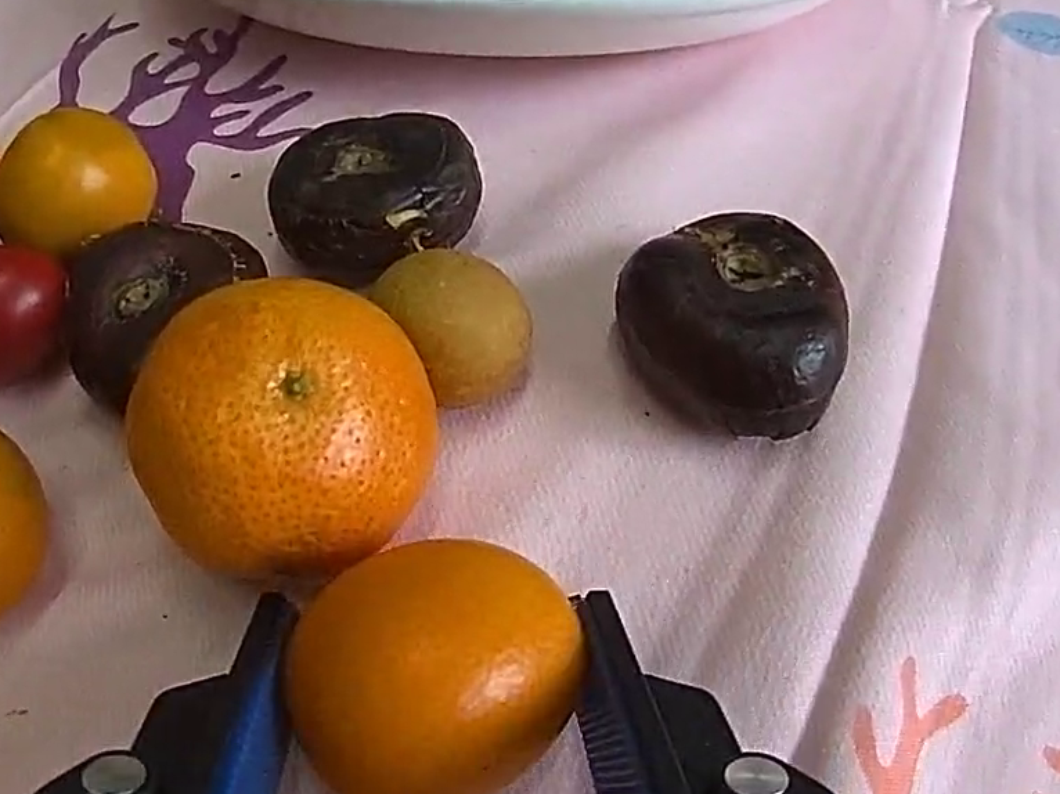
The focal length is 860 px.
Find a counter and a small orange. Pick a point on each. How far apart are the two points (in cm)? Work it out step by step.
Counter: pixel (1055, 360), depth ~ 14.2 cm
Small orange: pixel (433, 678), depth ~ 9.5 cm
Gap in the image plane ~ 13.4 cm
Depth gap = 14.2 - 9.5 = 4.7 cm
Straight-line distance = sqrt(gap in the image plane**2 + depth gap**2) = sqrt(13.4**2 + 4.7**2) = 14.2 cm
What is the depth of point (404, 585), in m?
0.102
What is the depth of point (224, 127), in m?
0.206
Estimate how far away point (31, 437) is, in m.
0.158
